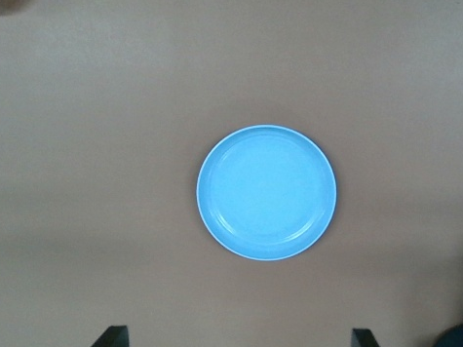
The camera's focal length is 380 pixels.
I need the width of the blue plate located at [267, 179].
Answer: about 20.2 cm
